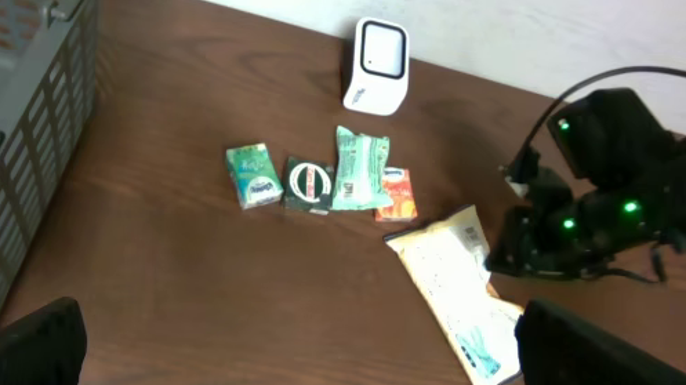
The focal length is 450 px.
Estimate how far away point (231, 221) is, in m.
0.546
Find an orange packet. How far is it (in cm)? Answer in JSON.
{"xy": [399, 211], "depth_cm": 59.2}
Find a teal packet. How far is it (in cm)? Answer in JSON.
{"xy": [359, 192], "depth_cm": 57.6}
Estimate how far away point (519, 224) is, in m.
0.444
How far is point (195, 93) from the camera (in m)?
0.616
